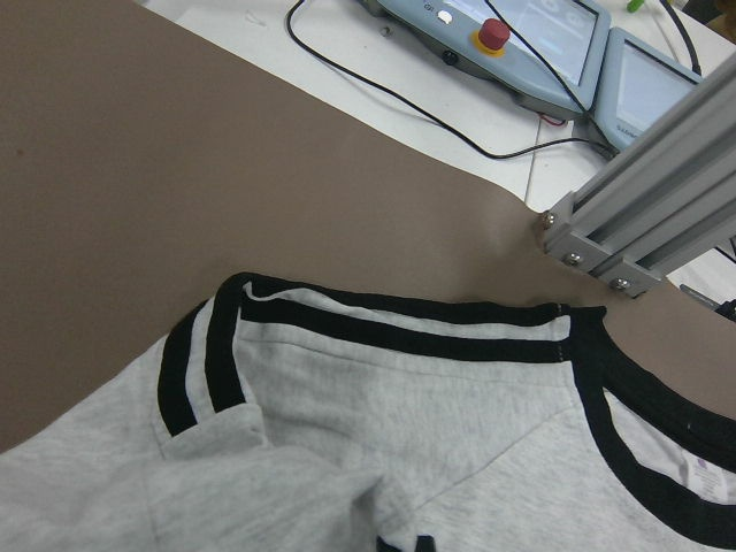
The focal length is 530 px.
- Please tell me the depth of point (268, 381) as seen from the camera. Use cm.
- 21.7 centimeters, roughly.
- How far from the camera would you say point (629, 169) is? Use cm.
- Point (629, 169) sits about 25.5 centimeters away.
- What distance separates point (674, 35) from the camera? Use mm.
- It's roughly 776 millimeters from the lens.
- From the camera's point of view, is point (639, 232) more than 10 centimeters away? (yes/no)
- yes
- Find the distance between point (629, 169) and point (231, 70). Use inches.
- Around 8.3 inches, point to point.
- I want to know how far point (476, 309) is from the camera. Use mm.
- Roughly 267 millimeters from the viewpoint.
